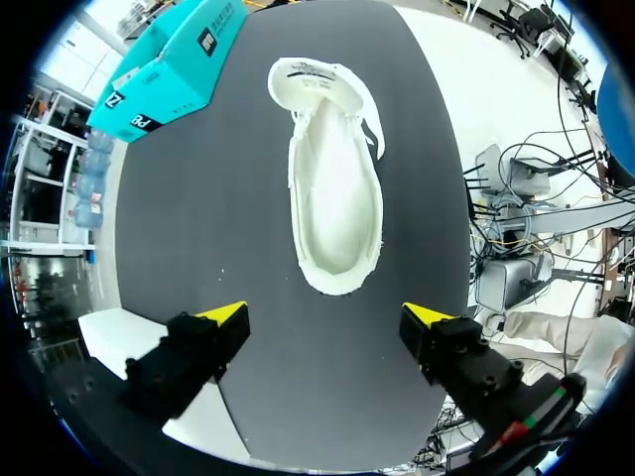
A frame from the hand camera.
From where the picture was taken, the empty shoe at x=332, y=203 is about 21.5 centimeters away.
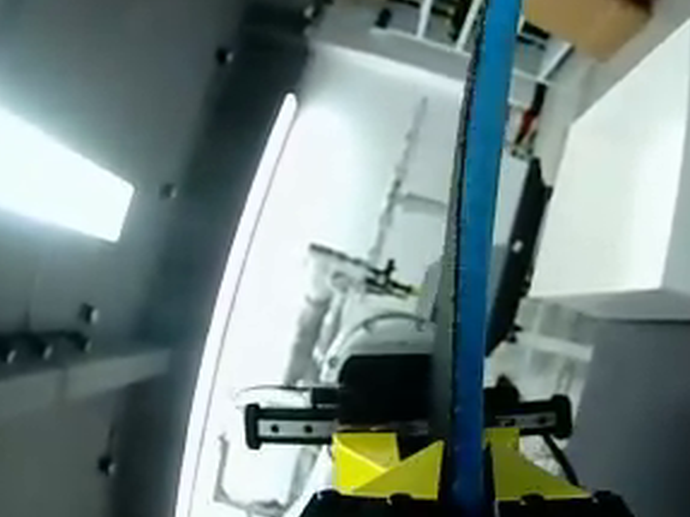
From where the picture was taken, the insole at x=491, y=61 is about 8.6 centimeters away.
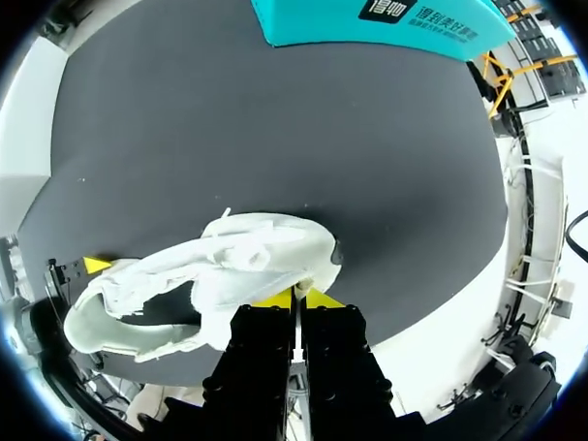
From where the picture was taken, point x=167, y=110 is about 17.0 centimeters away.
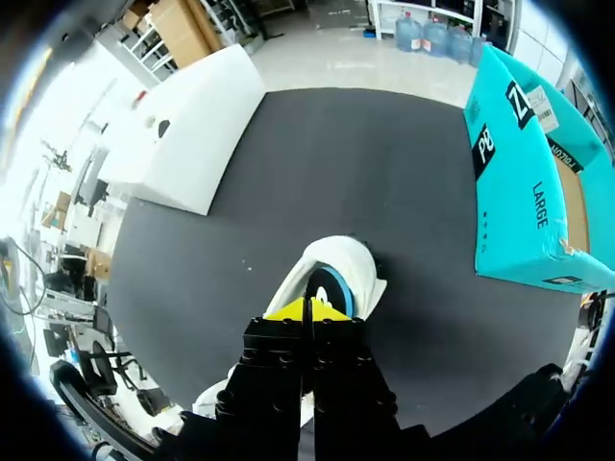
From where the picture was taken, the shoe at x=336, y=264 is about 13.1 centimeters away.
